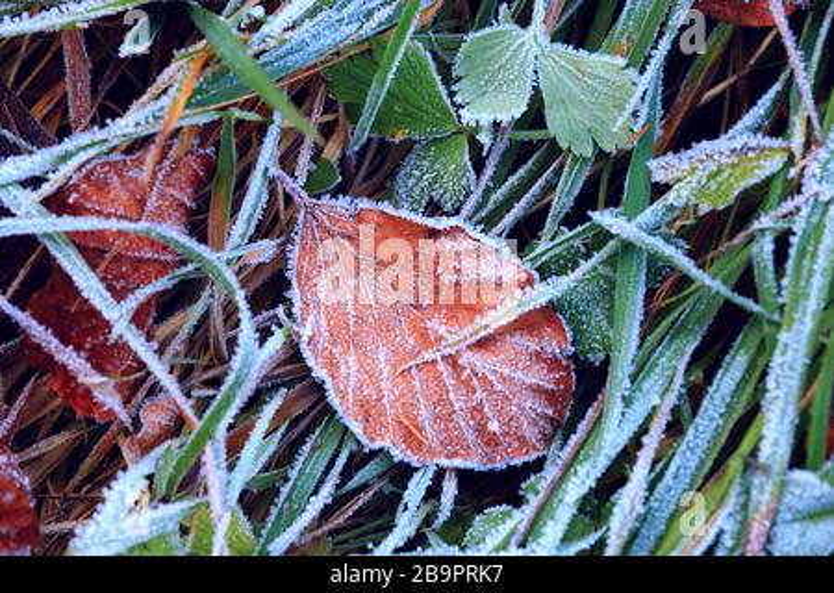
In this picture, how far from the camera is the reddish leaf at x=417, y=321?
0.275 m.

What's the camera's distance to the serrated green leaf at x=403, y=95?
0.280 m.

Check whether the distance from the camera to the spot at x=518, y=134 exceeds 0.2 m.
Yes.

Quick one: depth of the green leaf with frosted edge at x=720, y=169?
0.266 m.

Depth to the spot at x=319, y=367, please.
0.274 m.

Could you tell me how far apart the green leaf with frosted edge at x=720, y=169 and the reddish leaf at x=417, y=321 really are?
0.070 m.

Please estimate how far the spot at x=75, y=390 lies from the serrated green leaf at x=403, y=95.
0.093 m.

